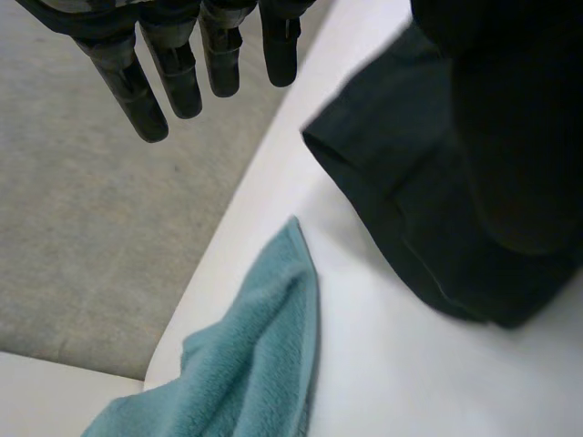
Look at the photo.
### Which sits further from the lens, the surface at <43, 401> or the surface at <379, 393>?
the surface at <43, 401>

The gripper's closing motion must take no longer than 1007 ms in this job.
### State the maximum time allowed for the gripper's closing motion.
The closing motion may take at most 1007 ms.

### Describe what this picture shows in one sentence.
Black robotic fingers are seen above a white surface with a teal cloth and a dark cloth on it, beside a grey concrete-like area.

### Tell me how far into the scene the surface at <57, 360> sits, measured from the camera.
0.569 m

### depth of the surface at <208, 391>
0.228 m

### how far away is the teal towel at <255, 363> from the camera in this shot
0.223 m

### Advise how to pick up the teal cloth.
Pinch a raised fold of the fabric gently and lift it slowly.

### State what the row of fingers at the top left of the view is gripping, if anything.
Nothing.

